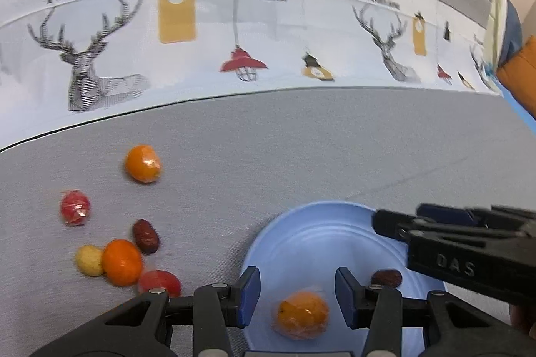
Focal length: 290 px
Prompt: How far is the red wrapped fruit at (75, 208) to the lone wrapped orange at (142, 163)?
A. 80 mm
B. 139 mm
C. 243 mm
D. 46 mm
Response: A. 80 mm

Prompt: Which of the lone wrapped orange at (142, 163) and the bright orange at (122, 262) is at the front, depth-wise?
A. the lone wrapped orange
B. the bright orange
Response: B. the bright orange

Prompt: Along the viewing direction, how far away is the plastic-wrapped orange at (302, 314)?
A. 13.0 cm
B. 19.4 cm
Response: B. 19.4 cm

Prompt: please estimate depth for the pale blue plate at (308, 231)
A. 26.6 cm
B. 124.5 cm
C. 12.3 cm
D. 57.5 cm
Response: A. 26.6 cm

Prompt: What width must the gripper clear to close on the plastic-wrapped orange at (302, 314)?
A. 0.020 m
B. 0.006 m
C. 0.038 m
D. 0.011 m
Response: C. 0.038 m

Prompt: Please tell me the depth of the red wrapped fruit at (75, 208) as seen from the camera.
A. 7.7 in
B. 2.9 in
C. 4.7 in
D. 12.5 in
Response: A. 7.7 in

